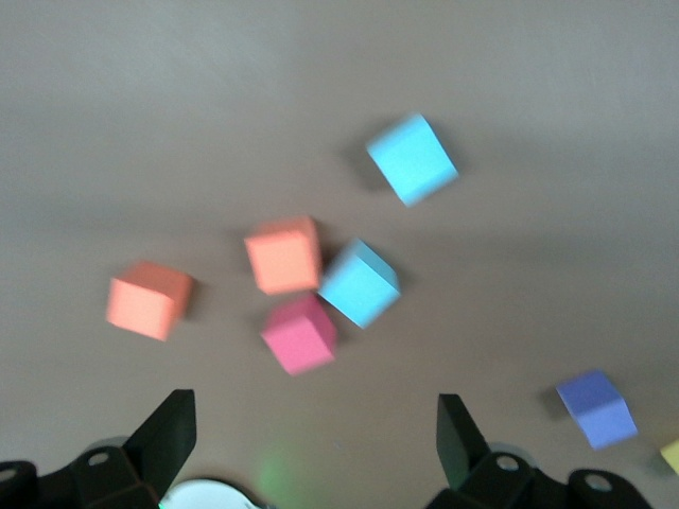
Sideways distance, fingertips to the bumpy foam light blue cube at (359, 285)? Compared with the fingertips, the bumpy foam light blue cube at (359, 285) sits off to the side by 2.7 cm right.
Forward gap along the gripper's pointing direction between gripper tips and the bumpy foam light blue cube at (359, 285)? Ignoring sideways offset, the bumpy foam light blue cube at (359, 285) is ahead of the fingertips along the gripper's axis by 27.9 cm.
